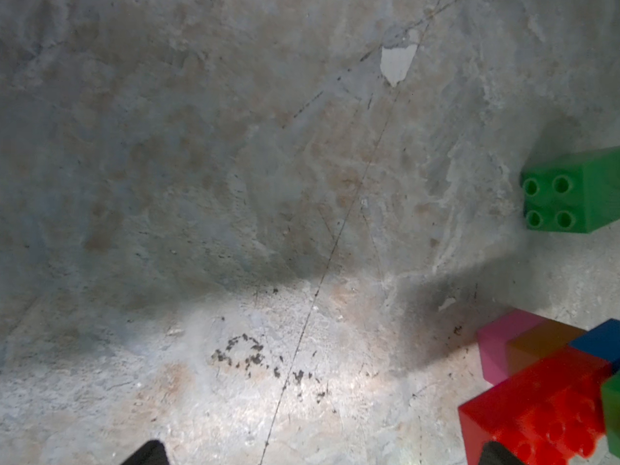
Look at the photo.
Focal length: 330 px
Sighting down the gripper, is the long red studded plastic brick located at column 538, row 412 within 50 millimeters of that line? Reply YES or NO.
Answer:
NO.
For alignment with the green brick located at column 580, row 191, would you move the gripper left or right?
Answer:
Right.
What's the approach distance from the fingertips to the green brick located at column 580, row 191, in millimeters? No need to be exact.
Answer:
91 millimeters.
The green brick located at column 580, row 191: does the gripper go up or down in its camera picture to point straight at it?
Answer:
Up.
